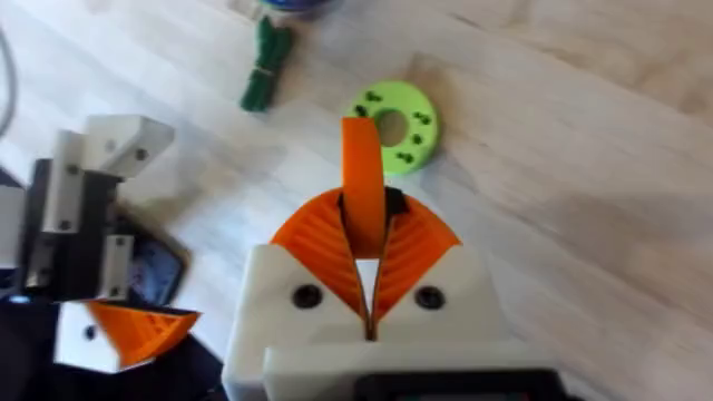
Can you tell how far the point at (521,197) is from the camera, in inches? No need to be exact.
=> about 15 inches
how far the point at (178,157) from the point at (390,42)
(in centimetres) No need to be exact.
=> about 29 centimetres
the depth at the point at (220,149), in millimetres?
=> about 480 millimetres
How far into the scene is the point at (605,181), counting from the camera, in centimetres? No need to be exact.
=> about 35 centimetres
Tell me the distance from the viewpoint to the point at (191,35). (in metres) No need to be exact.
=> about 0.51 metres
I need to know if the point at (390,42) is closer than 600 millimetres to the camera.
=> yes
